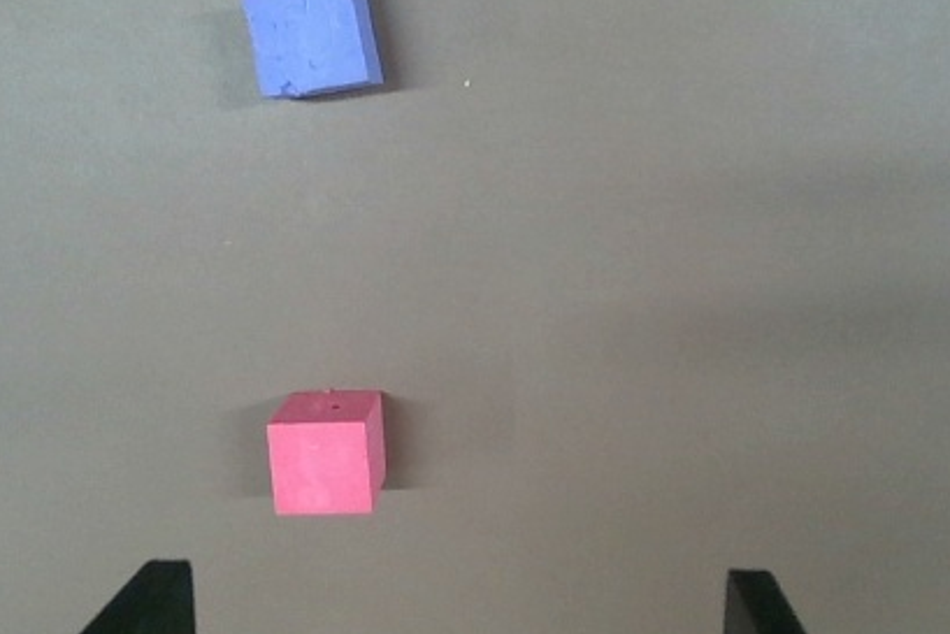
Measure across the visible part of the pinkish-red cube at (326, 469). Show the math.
Real size ≈ 7.7 cm
Endpoints: (326, 391), (326, 512)
Size in the image = 512 − 391 = 121 px
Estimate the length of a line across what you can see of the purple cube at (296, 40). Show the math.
Real size ≈ 6.5 cm
Endpoints: (253, 49), (370, 26)
Size in the image = √((370 − 253)² + (49 − 26)²) = 119 px
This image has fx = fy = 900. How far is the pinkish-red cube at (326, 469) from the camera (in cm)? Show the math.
Depth = focal length × real size / size in the image = 900 × 7.7 / 121 = 57.3 cm
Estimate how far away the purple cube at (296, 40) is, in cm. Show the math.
Depth = focal length × real size / size in the image = 900 × 6.5 / 119 = 49.2 cm
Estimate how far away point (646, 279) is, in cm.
57.9
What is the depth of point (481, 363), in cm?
58.9
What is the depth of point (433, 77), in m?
0.556
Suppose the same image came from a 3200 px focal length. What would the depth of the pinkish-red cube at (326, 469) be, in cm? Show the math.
Depth = focal length × real size / size in the image = 3200 × 7.7 / 121 = 203.6 cm
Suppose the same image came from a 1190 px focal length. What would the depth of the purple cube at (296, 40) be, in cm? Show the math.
Depth = focal length × real size / size in the image = 1190 × 6.5 / 119 = 65.0 cm
